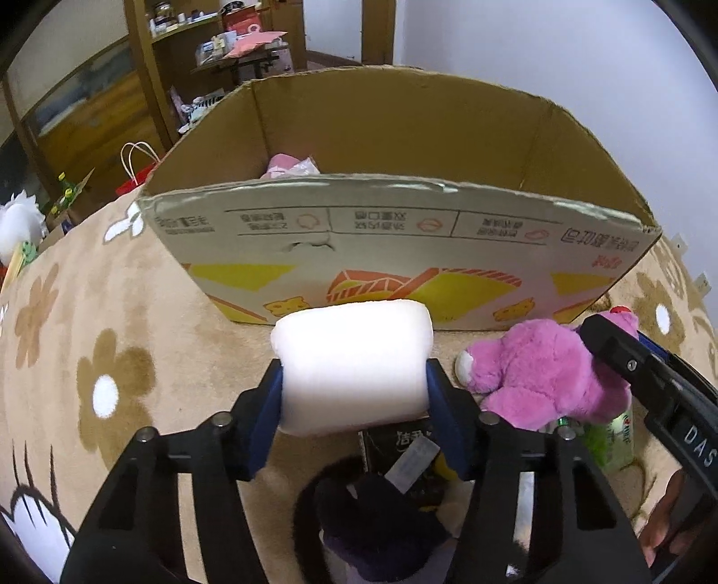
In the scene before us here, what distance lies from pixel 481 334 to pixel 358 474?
0.369ft

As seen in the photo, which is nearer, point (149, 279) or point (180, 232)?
point (180, 232)

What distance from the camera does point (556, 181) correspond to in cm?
16.1

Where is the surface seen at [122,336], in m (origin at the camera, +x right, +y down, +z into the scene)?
(-0.188, 0.034, 0.162)

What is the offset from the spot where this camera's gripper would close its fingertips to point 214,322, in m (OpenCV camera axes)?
(-0.095, -0.015, 0.039)

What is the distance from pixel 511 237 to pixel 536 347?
2.43 inches

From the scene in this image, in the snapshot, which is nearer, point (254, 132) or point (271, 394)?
point (271, 394)

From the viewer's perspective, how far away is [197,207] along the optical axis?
0.261ft

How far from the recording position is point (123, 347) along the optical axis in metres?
0.157

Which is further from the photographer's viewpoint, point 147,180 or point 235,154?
point 235,154

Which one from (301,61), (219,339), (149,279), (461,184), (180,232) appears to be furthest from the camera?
(301,61)

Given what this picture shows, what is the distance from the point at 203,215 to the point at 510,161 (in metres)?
0.234

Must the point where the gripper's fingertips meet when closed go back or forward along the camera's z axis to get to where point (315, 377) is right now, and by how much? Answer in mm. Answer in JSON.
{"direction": "back", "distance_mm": 24}

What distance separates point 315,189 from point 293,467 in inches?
5.32

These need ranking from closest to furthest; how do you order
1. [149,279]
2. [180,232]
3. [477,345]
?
[180,232] < [477,345] < [149,279]

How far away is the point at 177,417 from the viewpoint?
135 millimetres

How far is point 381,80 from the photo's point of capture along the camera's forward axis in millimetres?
150

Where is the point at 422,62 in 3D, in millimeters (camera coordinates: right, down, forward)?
(450, -1555, 1341)

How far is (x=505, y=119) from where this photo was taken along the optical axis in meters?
0.161

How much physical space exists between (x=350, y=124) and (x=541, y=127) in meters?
0.158

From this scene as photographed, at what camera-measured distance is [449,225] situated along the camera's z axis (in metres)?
0.085

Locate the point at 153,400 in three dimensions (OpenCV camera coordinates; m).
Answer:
(-0.136, 0.072, 0.139)

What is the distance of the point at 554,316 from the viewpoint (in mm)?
145

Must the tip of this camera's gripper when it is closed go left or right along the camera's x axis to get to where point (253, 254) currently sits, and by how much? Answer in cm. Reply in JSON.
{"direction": "left", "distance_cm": 4.0}

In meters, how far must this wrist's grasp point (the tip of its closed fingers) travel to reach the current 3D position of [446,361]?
0.060

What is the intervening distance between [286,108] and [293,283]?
0.477 ft

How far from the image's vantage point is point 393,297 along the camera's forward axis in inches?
5.13
